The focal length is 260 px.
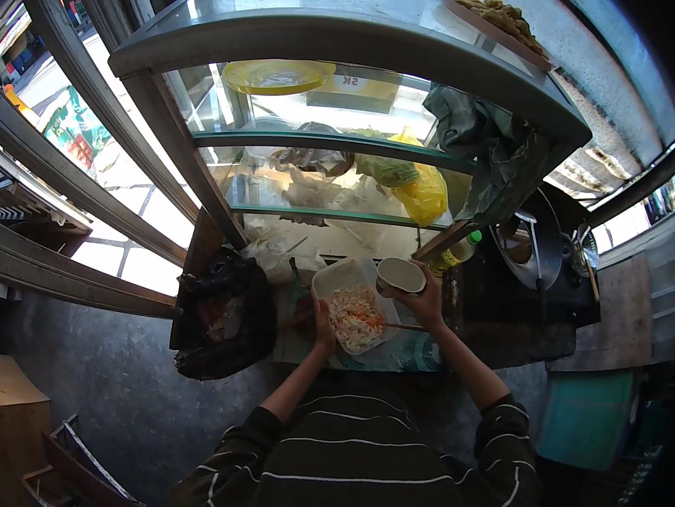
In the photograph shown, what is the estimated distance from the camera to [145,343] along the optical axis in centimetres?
116.6

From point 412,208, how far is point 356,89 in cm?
27.9

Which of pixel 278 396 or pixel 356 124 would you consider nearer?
pixel 278 396

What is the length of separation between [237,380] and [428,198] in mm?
1276

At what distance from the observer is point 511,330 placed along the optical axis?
26.20 inches

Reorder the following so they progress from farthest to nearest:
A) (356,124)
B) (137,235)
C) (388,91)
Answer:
(356,124) → (388,91) → (137,235)

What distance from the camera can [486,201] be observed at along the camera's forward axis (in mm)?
301

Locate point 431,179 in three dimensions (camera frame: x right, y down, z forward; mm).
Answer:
(209, -162, 531)

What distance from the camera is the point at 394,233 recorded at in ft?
2.327

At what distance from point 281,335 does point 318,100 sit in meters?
0.566

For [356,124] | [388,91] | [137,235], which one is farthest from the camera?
[356,124]

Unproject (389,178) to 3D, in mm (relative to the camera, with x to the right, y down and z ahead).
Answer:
(98, -139, 464)

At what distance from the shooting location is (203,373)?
42.9 centimetres

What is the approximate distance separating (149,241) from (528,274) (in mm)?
906

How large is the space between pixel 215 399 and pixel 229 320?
1.049 metres

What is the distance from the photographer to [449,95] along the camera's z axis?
289mm

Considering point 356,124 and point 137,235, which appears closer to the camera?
point 137,235

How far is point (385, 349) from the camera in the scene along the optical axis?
0.642 metres

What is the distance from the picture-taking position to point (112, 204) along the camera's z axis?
263 millimetres

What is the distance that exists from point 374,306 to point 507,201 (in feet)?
1.338

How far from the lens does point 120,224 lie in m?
0.303

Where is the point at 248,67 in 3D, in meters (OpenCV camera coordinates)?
(-0.146, -0.333, 0.352)
